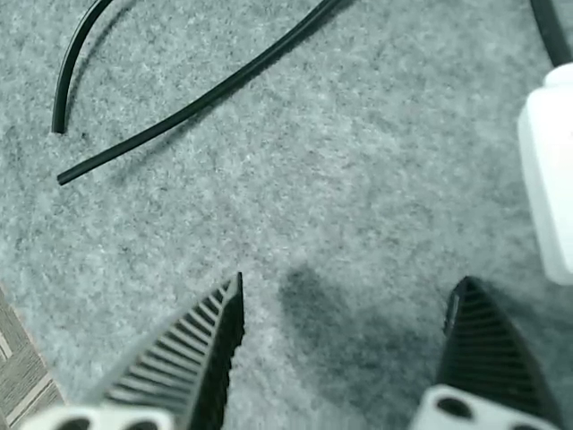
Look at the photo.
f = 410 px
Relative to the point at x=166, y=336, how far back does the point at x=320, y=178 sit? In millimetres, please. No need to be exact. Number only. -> 65
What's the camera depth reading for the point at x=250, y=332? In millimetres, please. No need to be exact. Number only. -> 176
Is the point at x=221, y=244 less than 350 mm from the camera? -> Yes
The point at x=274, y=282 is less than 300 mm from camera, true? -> Yes
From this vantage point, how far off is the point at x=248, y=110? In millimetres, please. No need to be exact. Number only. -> 170
